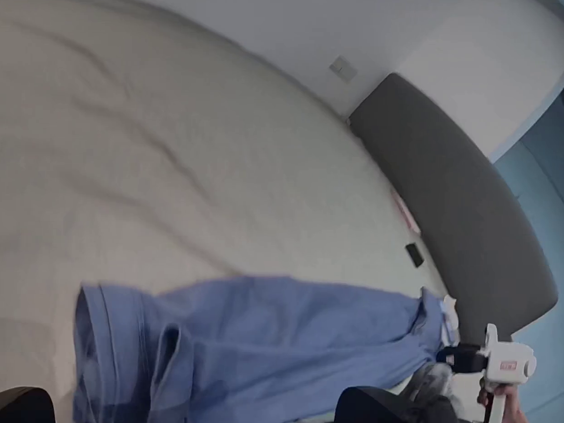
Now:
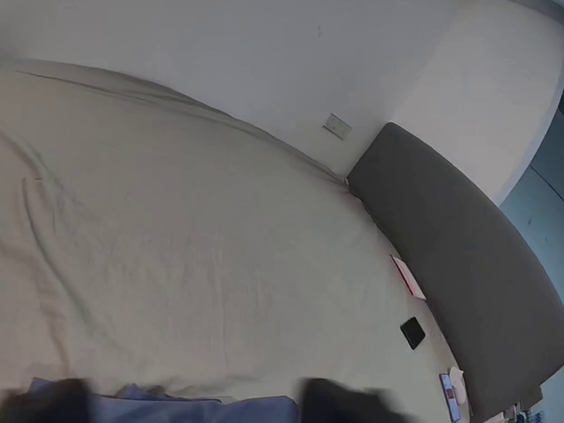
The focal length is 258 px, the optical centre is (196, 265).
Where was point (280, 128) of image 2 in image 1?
[289, 64]
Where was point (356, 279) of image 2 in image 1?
[369, 196]
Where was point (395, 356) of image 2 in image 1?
[399, 269]
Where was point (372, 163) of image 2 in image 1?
[374, 108]
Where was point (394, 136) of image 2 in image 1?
[397, 86]
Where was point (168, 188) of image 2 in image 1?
[214, 89]
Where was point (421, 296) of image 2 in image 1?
[417, 231]
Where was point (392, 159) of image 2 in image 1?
[394, 106]
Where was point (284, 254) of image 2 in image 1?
[315, 160]
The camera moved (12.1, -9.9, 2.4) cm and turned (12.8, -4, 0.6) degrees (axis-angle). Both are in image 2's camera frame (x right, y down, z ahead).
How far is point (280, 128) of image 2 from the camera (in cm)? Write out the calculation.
In image 1: (289, 64)
Lens distortion: too large to triangulate
Estimated depth: about 123.1 cm
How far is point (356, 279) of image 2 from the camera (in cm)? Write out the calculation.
In image 1: (369, 196)
Lens distortion: too large to triangulate
Estimated depth: about 58.4 cm
